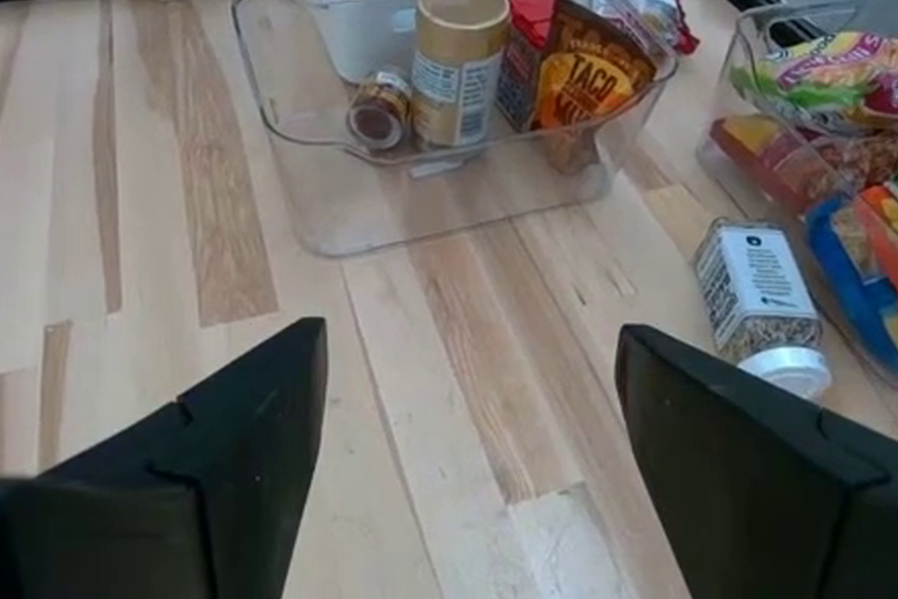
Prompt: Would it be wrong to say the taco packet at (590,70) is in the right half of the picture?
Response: No.

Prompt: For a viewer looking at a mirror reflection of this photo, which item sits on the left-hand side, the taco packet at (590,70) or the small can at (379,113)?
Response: The taco packet.

